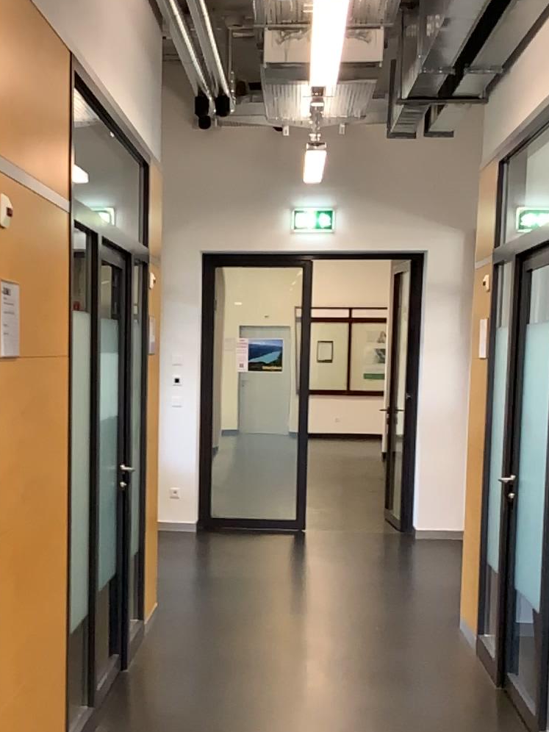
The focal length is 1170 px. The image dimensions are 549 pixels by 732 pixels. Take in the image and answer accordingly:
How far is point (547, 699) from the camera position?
4.75 meters

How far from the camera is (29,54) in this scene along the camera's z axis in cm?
361

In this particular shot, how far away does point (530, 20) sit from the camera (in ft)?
16.5

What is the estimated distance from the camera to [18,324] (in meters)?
3.49

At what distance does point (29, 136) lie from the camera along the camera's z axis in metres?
3.60

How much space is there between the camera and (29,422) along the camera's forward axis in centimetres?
360
